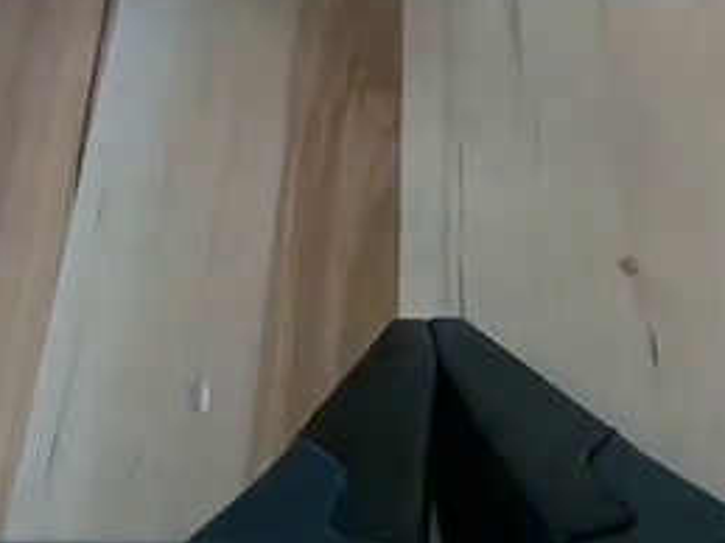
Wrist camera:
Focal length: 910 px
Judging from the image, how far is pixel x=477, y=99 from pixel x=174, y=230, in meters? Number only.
0.047

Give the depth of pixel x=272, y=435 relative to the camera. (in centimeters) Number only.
10.9

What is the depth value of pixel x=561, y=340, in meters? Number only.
0.116

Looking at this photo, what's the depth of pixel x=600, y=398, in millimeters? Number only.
113

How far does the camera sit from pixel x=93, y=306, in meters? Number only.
0.115

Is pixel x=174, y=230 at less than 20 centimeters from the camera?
yes

